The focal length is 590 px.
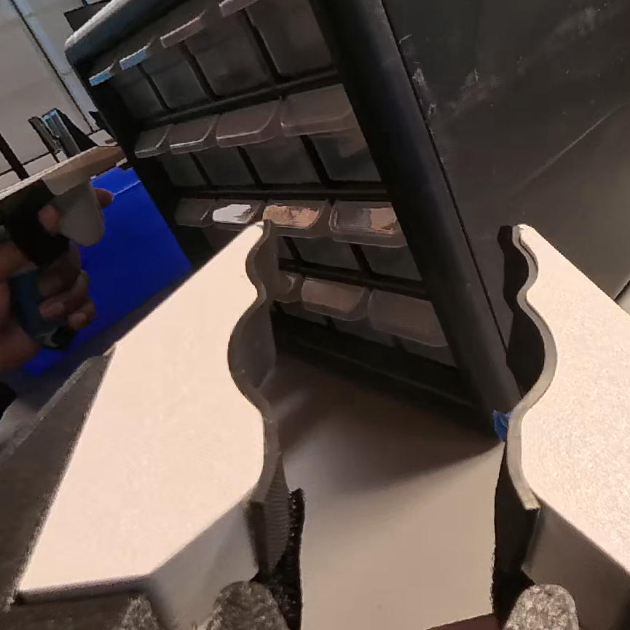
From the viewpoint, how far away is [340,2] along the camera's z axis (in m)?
0.165

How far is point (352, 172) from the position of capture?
0.233 meters

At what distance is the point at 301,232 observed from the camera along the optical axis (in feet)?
0.890

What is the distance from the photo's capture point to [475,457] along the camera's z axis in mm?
241

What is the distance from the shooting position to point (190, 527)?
7.1 cm

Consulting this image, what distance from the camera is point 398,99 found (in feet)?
0.579

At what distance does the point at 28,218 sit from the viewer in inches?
17.07

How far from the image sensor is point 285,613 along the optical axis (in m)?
0.218
